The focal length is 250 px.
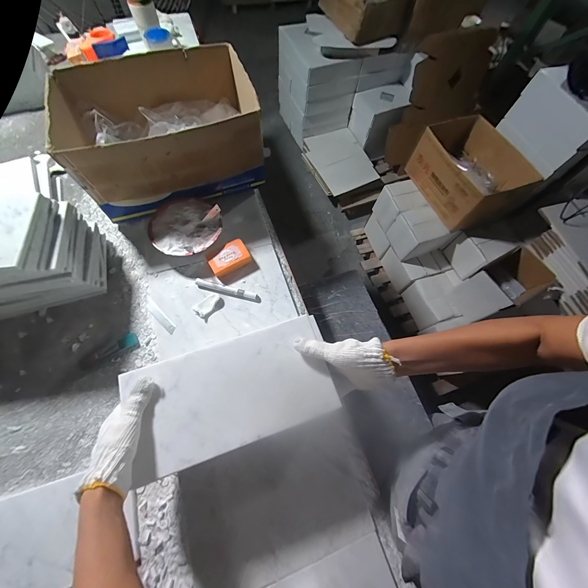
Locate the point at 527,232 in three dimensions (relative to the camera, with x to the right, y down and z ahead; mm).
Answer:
(1157, -303, 1237)

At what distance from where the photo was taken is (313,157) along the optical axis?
163.7cm

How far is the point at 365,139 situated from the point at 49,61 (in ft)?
5.07

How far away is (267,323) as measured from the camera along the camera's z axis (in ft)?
1.82

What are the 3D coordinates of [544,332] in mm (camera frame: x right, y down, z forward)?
(297, 45, 295)

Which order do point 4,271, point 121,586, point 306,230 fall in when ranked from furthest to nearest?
point 306,230, point 4,271, point 121,586

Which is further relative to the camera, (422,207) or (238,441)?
(422,207)

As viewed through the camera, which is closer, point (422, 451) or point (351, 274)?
point (422, 451)

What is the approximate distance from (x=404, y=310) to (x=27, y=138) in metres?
1.66

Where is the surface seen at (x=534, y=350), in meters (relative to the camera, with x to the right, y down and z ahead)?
(0.291, 0.068, 0.302)

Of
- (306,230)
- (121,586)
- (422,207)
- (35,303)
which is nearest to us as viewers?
(121,586)

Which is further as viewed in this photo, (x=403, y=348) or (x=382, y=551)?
(x=382, y=551)

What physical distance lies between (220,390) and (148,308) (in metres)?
0.32

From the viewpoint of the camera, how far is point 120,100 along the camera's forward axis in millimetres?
660

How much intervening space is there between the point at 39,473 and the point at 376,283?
1410 millimetres

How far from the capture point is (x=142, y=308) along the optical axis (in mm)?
569

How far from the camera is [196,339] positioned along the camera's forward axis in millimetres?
537

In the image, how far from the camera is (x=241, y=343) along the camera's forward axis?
1.303ft

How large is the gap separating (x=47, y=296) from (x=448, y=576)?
0.74 meters

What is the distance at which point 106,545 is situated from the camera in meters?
0.24

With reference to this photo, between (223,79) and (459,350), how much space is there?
0.85 m

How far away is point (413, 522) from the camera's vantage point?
0.36 meters

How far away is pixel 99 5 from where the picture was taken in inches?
44.22
